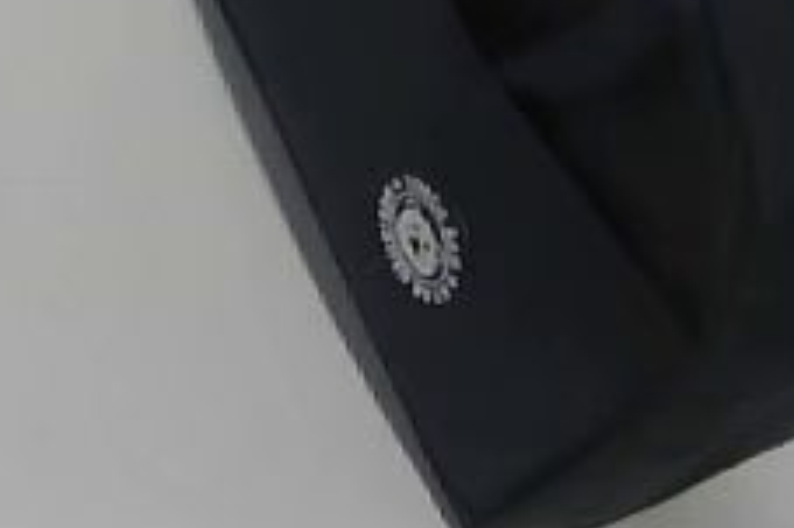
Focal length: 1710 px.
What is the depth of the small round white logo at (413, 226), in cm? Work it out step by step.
Actual size ≈ 3.3 cm
Endpoints: (390, 179), (450, 298)
Size in the image = sqrt((450 - 390)^2 + (298 - 179)^2) = 133 px
Distance from the camera = focal length * actual size / size in the image = 1710 * 3.3 / 133 = 42.4 cm
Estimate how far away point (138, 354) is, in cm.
45.1
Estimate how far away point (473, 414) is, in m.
0.414
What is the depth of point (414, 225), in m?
0.421
